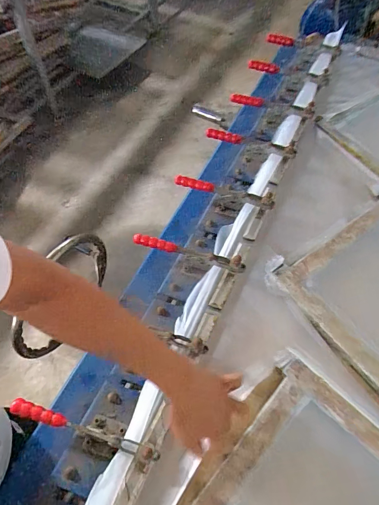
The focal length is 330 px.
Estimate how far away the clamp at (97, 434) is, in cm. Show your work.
Opposite edges: (10, 404), (158, 457)
Real span ≈ 22.7 cm
Span in pixels = √((158 - 10)² + (457 - 404)²) = 157 px
Distance from the camera = focal length · real span / span in pixels = 330 · 22.7 / 157 = 47.7 cm
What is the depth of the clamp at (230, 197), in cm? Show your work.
Opposite edges: (174, 182), (274, 201)
Real span ≈ 22.0 cm
Span in pixels = √((274 - 174)² + (201 - 182)²) = 102 px
Distance from the camera = focal length · real span / span in pixels = 330 · 22.0 / 102 = 71.2 cm
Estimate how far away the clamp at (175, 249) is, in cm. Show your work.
Opposite edges: (133, 241), (245, 266)
Real span ≈ 21.7 cm
Span in pixels = √((245 - 133)² + (266 - 241)²) = 115 px
Distance from the camera = focal length · real span / span in pixels = 330 · 21.7 / 115 = 62.3 cm
